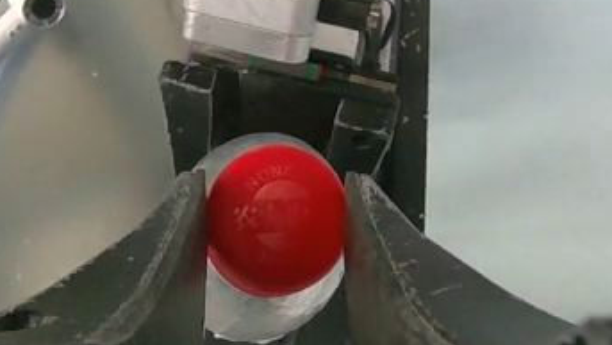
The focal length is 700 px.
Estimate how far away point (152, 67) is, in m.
0.733
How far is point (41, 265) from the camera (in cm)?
59.8
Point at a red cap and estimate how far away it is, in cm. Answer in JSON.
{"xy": [273, 217], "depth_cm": 14.0}
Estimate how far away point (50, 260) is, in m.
0.600
